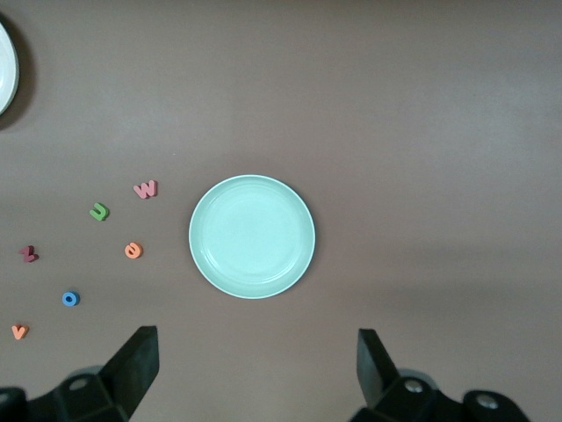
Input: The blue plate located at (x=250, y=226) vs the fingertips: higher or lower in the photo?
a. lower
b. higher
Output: b
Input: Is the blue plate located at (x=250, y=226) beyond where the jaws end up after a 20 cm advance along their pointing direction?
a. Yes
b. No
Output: a
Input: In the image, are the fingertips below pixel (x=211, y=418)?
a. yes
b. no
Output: b
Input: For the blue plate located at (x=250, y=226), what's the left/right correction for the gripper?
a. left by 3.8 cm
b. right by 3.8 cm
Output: a
